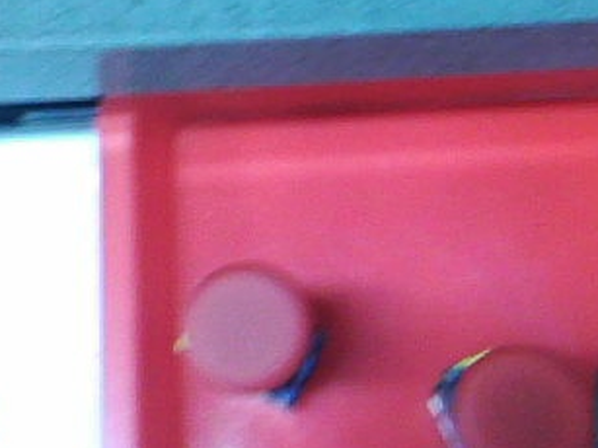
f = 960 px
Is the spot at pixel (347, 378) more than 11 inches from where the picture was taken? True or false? true
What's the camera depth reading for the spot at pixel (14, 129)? 14.8 inches
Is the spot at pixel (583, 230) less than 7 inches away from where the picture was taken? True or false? false
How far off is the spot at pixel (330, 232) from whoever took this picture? 14.2 inches
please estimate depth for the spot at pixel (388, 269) 14.1 inches
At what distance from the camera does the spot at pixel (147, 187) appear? 13.7 inches
